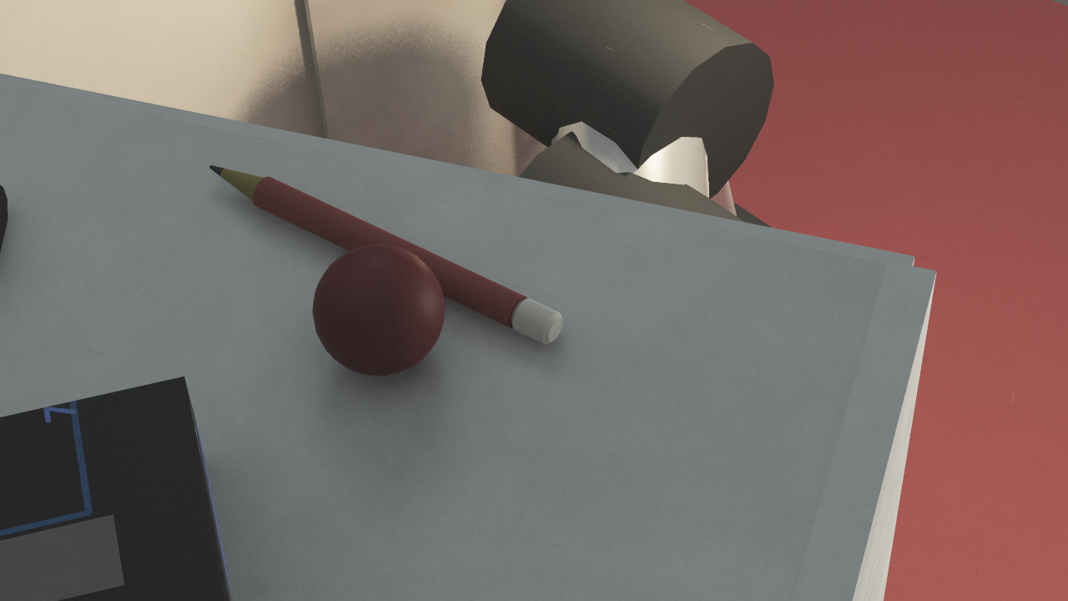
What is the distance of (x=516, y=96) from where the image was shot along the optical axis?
2.980 feet

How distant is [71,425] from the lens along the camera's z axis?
0.39 m

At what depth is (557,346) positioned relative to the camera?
1.439 feet

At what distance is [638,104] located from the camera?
86.3cm

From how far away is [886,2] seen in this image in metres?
1.42

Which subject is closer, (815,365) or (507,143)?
(815,365)

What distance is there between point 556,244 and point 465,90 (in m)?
0.64

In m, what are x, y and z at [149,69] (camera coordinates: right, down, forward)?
(-0.174, -0.105, 0.928)

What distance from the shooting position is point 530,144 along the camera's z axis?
1.14 meters

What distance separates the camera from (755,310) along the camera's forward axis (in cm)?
44.4

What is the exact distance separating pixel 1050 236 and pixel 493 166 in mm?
364

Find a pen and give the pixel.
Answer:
[365, 233]

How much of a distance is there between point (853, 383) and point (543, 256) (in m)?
0.07

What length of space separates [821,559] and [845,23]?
3.420 ft

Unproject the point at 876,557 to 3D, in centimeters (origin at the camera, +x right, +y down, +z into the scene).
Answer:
(7.6, 5.7, 45.3)

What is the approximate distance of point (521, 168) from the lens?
1.15 meters

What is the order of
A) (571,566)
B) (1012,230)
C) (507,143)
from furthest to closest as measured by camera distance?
(1012,230) → (507,143) → (571,566)

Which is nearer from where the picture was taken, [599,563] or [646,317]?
[599,563]
